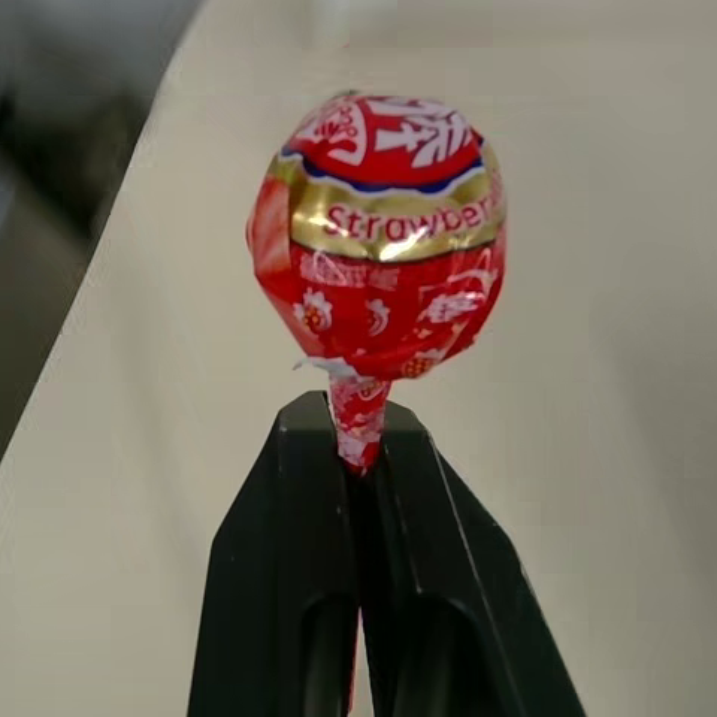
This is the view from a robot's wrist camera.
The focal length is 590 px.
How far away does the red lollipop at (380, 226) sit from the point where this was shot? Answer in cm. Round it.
~6 cm
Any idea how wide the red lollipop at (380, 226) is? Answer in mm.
~31 mm
